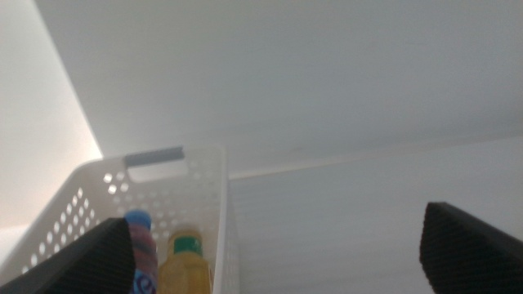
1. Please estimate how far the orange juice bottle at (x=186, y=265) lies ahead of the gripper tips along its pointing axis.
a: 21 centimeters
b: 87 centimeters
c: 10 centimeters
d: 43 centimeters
a: 21 centimeters
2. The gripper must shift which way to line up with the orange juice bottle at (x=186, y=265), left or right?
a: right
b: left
b: left
